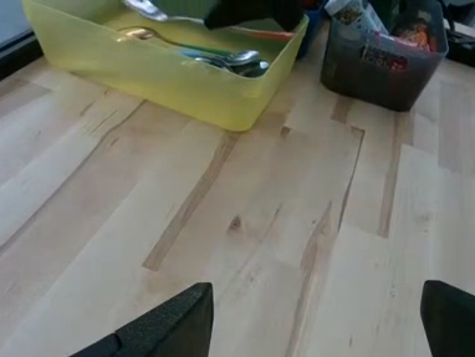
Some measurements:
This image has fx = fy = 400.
To be in line with the dark bin at (377, 70), the fingertips should slide 98 millimeters right.
The straight-line distance between the gripper tips and the yellow bin at (143, 67) is 358 millimeters.
Looking through the camera, the dark bin at (377, 70) is about 470 millimeters away.
